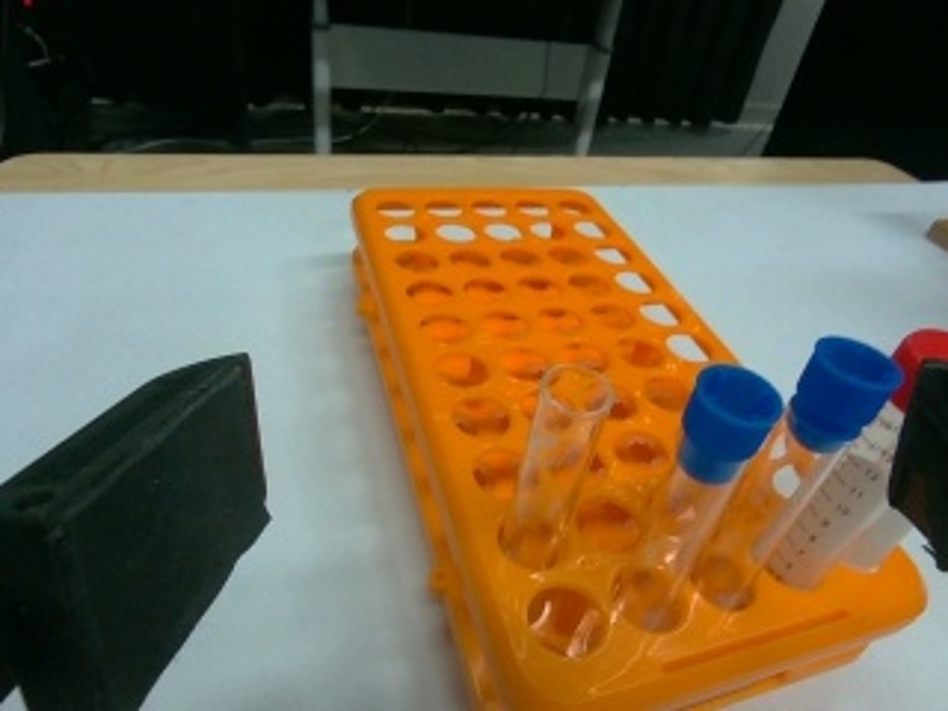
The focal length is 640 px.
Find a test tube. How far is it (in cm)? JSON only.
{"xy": [573, 392], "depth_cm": 13.6}
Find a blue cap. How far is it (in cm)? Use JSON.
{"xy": [730, 413], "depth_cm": 12.0}
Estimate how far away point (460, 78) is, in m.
1.73
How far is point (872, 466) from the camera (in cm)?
14.0
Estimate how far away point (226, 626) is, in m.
0.18
